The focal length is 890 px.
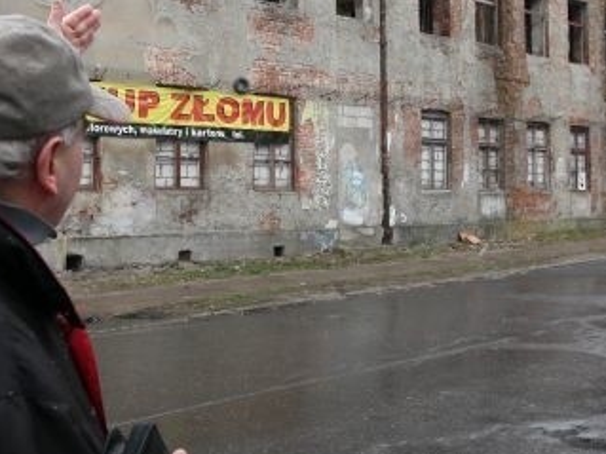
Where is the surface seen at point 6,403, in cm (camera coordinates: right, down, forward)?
(-39, 23, 119)

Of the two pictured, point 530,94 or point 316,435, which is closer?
point 316,435

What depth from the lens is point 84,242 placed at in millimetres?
14537

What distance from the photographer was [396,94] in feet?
64.9

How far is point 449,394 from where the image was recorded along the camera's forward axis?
665cm

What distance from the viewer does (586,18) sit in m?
25.8

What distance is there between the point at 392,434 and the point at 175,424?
4.73 ft

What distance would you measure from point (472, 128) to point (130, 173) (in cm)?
988

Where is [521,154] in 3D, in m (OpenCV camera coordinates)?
(5.66, -1.89, 23.19)

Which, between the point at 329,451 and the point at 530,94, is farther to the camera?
the point at 530,94

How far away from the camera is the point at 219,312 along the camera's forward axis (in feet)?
37.4

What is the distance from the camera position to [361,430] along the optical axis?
18.8 ft

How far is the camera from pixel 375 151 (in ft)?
63.3

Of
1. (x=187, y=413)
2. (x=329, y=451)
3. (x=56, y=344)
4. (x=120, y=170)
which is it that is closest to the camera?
(x=56, y=344)

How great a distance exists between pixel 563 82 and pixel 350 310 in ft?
51.2

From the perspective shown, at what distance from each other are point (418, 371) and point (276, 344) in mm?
1905

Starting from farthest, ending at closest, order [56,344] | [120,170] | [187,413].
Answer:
[120,170], [187,413], [56,344]

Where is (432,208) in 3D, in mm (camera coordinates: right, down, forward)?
(2975, -451, 20626)

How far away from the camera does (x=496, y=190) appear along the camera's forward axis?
2254 centimetres

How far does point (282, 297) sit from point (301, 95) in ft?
20.9

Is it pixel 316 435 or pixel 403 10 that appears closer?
pixel 316 435

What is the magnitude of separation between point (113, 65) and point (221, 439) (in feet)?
34.3

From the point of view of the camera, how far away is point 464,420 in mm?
5922
